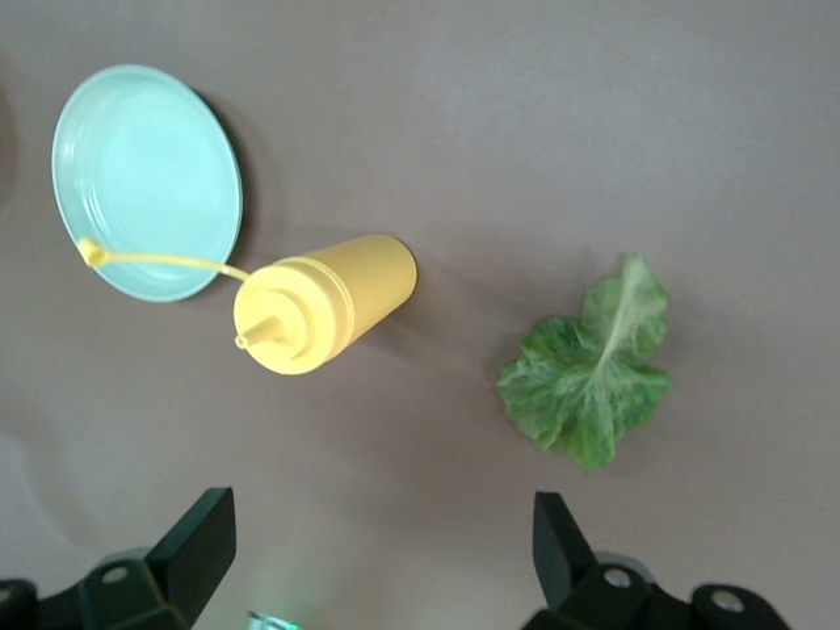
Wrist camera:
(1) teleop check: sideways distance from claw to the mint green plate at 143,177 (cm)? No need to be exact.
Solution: I'd say 24 centimetres left.
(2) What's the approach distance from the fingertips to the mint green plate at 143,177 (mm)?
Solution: I'd say 321 millimetres.
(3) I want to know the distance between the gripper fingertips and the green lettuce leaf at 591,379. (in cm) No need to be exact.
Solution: My estimate: 26 centimetres.
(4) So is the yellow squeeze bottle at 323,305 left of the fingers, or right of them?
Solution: Confirmed: left.
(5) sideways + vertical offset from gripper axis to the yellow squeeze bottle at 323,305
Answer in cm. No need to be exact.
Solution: Move the gripper 4 centimetres left and 5 centimetres up.
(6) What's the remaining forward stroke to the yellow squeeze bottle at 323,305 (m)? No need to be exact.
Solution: I'd say 0.11 metres.
